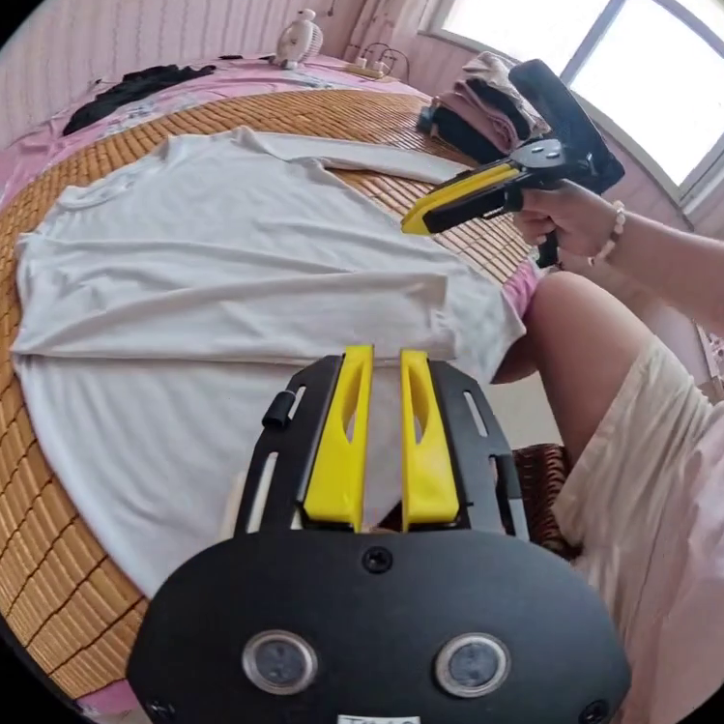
What's the depth to the point at (368, 218), in cm?
Answer: 32.3
The point at (451, 460) is how far from the camera, in cm?
Answer: 7.2
how far between the point at (368, 218) and the point at (150, 257)
[cm]
Answer: 26.3
Depth estimate for the point at (150, 257), please. [cm]
Answer: 22.6
Tell me by how much the point at (612, 353) is farther from the camera than the point at (165, 499). [cm]
Answer: 9.5
what is distance of the point at (466, 188) to the camera
[cm]
Answer: 17.6
Along the viewing direction, how far away is the point at (216, 487), in cm?
Answer: 16.8
